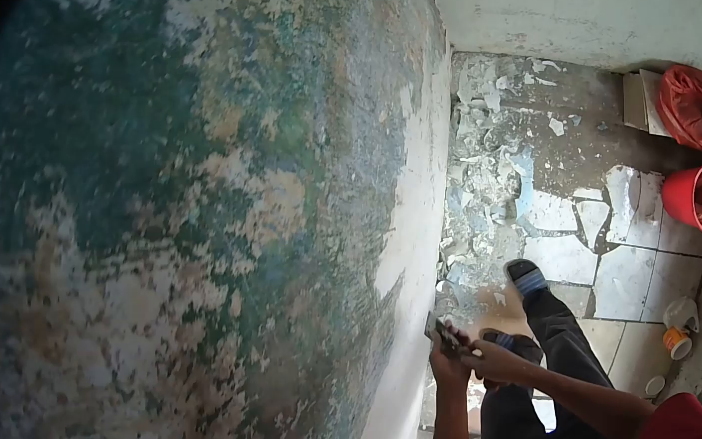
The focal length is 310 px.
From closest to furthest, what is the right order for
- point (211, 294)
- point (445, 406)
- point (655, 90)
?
point (211, 294) → point (445, 406) → point (655, 90)

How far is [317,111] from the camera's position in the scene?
304 mm

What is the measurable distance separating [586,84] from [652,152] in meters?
0.38

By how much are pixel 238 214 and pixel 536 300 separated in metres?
1.02

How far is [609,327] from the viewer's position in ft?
2.73

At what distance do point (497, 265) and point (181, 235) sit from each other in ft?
3.57

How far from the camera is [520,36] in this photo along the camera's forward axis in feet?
2.51

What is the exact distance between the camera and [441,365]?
1.546 ft

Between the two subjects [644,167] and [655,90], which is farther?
[644,167]

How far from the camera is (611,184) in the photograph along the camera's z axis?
81.9 cm

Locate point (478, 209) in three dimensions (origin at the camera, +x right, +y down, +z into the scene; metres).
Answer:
(0.462, -0.040, 1.053)

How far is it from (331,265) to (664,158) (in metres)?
1.28

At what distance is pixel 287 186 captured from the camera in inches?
10.85

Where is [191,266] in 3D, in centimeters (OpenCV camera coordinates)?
(-10.9, 2.8, 18.4)

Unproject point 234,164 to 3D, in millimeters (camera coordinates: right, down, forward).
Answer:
(-88, -41, 213)

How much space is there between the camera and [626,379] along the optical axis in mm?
773

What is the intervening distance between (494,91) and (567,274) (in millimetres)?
741

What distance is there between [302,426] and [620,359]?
131.3 centimetres

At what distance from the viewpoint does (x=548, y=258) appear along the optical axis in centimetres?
94.3

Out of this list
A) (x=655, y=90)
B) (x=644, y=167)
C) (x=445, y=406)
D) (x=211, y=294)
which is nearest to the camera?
(x=211, y=294)

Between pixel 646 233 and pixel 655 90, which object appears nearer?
pixel 655 90

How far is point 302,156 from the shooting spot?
29.2 centimetres
